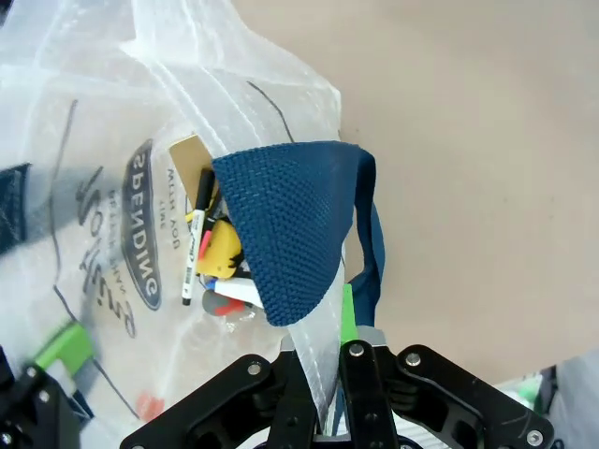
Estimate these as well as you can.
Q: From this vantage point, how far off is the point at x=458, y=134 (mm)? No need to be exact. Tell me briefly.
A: Measured from the camera, the point at x=458, y=134 is 330 mm away.
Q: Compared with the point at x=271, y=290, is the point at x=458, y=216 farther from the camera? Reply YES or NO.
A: YES
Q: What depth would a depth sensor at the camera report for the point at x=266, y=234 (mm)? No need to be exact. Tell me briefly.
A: Seen from the camera, the point at x=266, y=234 lies at a depth of 88 mm.
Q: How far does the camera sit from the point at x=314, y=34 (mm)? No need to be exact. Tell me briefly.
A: In camera coordinates, the point at x=314, y=34 has a depth of 327 mm.
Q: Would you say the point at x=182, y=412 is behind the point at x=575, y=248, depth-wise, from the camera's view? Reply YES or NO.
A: NO
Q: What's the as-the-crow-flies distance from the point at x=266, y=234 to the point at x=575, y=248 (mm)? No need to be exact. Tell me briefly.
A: The Euclidean distance from the point at x=266, y=234 to the point at x=575, y=248 measures 451 mm.
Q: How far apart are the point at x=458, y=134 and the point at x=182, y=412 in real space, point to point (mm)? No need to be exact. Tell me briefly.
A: The point at x=182, y=412 lies at a distance from the point at x=458, y=134 of about 361 mm.
